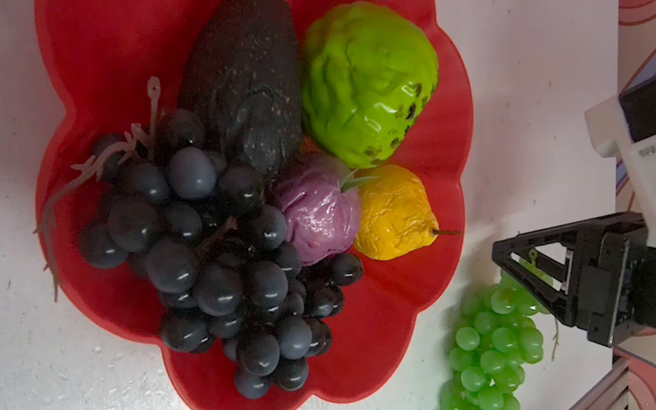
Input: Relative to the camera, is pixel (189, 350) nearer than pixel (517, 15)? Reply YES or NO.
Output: YES.
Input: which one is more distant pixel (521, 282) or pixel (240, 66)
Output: Pixel (521, 282).
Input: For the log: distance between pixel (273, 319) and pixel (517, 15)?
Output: About 37.7 centimeters.
